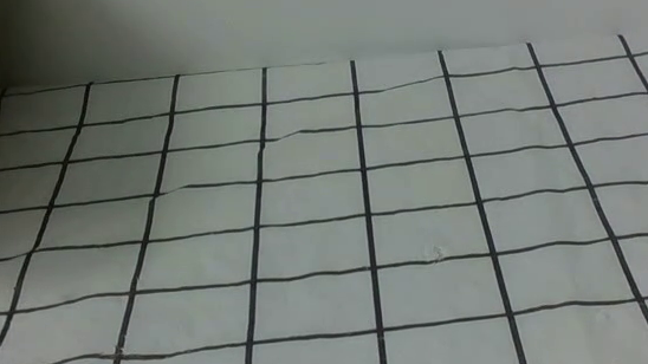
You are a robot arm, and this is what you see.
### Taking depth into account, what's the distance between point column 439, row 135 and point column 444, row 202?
~6.1 cm

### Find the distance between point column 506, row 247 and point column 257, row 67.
~23.1 cm

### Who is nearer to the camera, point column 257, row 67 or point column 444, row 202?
point column 444, row 202

